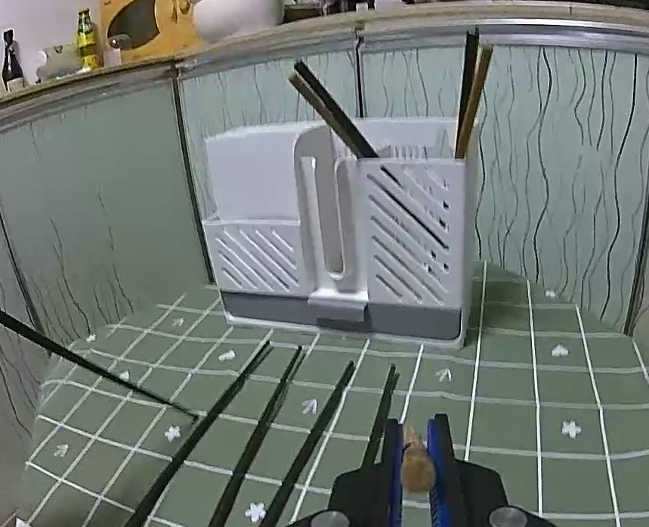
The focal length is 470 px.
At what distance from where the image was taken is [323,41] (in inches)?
28.17

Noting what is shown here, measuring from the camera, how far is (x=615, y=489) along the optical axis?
21.8 cm

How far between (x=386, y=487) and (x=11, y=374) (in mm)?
861

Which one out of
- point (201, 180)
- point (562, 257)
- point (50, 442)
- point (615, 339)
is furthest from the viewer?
point (201, 180)

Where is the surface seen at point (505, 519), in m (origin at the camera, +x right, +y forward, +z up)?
(0.032, 0.071, -0.047)

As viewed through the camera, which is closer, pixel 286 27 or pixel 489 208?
pixel 489 208

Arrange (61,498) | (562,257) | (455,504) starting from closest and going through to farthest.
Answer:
(455,504)
(61,498)
(562,257)

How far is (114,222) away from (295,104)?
1.394 ft

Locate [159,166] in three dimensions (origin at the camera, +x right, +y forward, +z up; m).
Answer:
(-0.362, 0.951, 0.214)

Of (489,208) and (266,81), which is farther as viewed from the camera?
(266,81)

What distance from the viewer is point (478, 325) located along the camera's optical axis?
0.410 m

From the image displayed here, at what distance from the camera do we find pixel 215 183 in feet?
1.424

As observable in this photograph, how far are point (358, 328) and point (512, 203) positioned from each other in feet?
1.233

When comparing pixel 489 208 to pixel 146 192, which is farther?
pixel 146 192

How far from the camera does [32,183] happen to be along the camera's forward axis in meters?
0.705

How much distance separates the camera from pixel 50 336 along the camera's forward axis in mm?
768

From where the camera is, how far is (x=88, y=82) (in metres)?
0.764

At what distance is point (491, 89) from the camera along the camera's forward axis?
600mm

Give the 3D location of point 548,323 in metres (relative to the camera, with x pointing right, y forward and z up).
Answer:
(0.208, 0.397, -0.054)

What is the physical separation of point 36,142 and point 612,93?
913mm

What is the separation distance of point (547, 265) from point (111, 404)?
613 mm

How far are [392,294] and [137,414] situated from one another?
0.241 m

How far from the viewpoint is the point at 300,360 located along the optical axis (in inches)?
15.53
